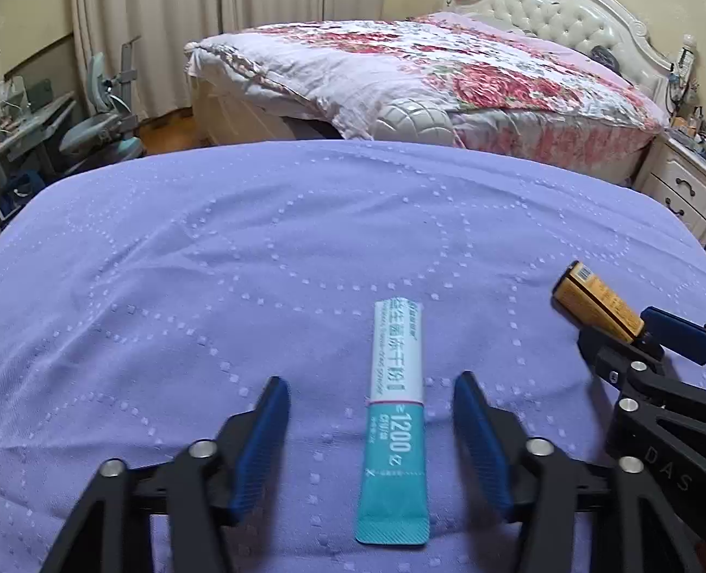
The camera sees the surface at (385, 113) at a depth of 32.2 centimeters.
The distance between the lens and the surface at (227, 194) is 20.8 centimeters.
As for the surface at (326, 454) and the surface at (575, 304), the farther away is the surface at (575, 304).
